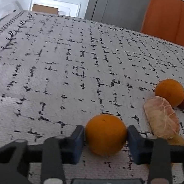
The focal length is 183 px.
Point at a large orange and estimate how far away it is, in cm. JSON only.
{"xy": [106, 134], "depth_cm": 13.8}
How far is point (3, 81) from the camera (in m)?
0.191
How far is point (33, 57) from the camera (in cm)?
25.1
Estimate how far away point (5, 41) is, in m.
0.270
